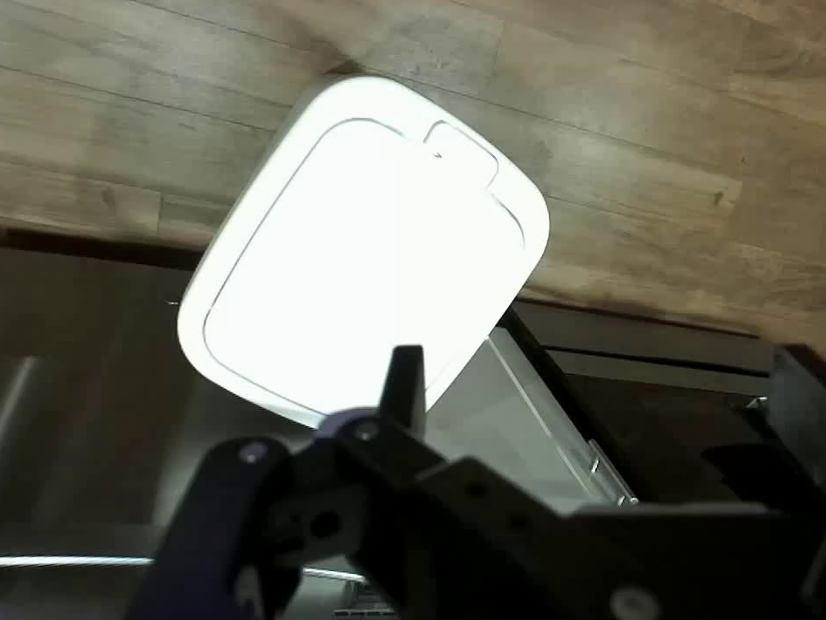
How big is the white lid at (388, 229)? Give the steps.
True span ≈ 38.1 cm
Opposite edges: (271, 409), (459, 122)
Span in the image = √((459 − 271)² + (409 − 122)²) = 343 px
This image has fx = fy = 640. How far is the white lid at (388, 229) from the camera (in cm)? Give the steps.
Depth = focal length × true span ÷ span in the image = 640 × 38.1 ÷ 343 = 71.1 cm
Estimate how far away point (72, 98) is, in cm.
106.3
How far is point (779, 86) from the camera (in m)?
1.39
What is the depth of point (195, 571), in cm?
8.2
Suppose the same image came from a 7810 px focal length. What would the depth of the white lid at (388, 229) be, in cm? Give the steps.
Depth = focal length × true span ÷ span in the image = 7810 × 38.1 ÷ 343 = 867.5 cm
